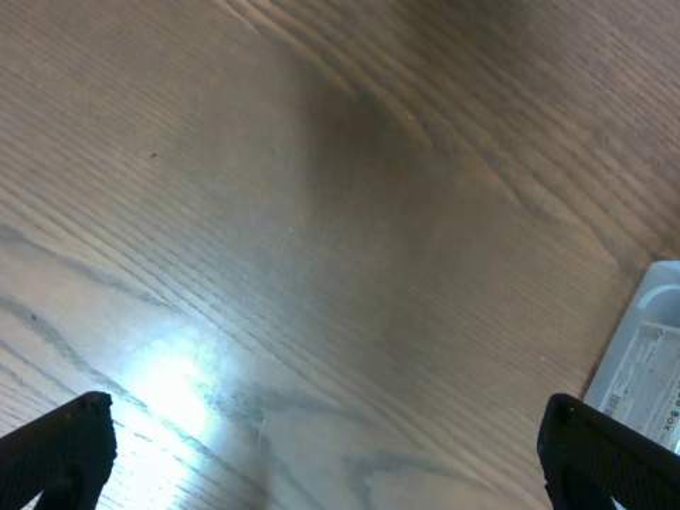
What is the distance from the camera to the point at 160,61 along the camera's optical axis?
28.8 centimetres

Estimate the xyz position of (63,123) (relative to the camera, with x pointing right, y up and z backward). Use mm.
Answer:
(-176, 83, -283)

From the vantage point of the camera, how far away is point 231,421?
30.7 cm

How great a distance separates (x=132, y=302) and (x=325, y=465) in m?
0.171

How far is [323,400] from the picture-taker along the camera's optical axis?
1.031ft

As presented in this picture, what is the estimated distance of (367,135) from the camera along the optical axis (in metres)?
0.307

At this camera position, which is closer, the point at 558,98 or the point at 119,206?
the point at 119,206

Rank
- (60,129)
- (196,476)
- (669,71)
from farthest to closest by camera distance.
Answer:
1. (669,71)
2. (196,476)
3. (60,129)

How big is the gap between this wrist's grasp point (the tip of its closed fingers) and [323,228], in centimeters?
21.9

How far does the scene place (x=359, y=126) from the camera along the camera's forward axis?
1.005 ft

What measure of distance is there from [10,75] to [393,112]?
24.4 cm

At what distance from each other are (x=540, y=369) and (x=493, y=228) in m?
0.106

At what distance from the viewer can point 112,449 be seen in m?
0.094

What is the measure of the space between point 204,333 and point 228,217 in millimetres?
79

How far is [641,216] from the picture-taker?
1.100 ft

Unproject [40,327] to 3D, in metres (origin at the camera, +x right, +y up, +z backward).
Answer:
(-0.194, -0.047, -0.288)

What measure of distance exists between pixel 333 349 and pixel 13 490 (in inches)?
9.98

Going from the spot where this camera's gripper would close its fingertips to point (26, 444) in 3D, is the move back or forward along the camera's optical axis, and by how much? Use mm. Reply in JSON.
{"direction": "back", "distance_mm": 26}

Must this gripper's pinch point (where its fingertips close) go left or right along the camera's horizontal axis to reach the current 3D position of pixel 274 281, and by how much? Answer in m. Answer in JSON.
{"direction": "left", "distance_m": 0.039}

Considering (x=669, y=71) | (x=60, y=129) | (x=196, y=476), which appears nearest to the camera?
(x=60, y=129)

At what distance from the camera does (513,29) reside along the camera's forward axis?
31.5 centimetres

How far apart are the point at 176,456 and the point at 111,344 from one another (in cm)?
8.7

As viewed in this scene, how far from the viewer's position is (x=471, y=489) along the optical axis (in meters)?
0.332

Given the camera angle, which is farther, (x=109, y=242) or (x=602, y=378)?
(x=602, y=378)

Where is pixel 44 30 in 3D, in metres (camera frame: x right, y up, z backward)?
(-0.185, 0.141, -0.278)

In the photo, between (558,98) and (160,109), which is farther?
(558,98)

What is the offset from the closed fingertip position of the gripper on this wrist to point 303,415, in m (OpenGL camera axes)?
(-0.020, -0.076, -0.218)
